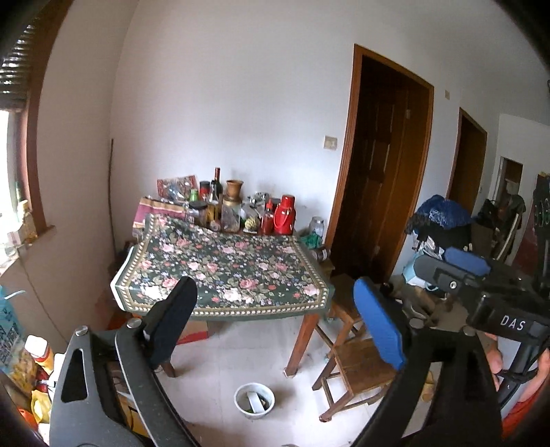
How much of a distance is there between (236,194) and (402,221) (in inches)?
59.85

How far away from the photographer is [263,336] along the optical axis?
123.5cm

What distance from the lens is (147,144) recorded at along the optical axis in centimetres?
103.0

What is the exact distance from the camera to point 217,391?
81.7 cm

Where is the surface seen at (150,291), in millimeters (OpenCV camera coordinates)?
(-388, 217, 549)

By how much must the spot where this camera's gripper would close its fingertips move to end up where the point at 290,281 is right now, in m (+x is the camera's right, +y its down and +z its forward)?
(0.052, 0.170, 0.574)

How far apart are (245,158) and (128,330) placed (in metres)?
1.21

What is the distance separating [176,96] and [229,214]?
77.0cm

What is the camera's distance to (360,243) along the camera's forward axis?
2.23 meters

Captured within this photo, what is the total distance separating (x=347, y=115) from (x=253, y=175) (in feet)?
2.37

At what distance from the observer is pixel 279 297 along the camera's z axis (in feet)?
2.09

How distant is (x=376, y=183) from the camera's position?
195.2cm

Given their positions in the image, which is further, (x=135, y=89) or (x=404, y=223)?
(x=404, y=223)

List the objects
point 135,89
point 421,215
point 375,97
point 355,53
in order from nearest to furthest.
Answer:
point 135,89
point 355,53
point 421,215
point 375,97

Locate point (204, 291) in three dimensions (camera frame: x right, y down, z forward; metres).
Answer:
(-0.218, 0.215, 0.602)

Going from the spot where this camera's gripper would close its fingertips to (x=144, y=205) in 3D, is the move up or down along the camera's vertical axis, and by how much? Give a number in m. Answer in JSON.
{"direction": "up", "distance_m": 0.113}

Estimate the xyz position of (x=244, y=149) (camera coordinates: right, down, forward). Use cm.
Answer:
(-17.7, -42.0, 117.5)

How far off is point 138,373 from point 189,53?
138.5cm

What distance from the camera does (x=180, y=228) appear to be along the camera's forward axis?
0.87 m

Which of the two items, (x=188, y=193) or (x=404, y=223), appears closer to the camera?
(x=188, y=193)

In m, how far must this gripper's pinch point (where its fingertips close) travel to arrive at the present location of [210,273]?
0.61

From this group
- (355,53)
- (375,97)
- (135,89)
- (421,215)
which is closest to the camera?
(135,89)

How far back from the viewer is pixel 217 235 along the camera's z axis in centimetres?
92.8

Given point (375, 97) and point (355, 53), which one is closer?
point (355, 53)

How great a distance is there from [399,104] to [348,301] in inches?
71.00

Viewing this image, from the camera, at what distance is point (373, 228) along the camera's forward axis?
2.03 m

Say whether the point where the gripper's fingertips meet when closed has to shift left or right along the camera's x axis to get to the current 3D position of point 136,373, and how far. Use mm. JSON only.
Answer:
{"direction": "left", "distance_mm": 50}
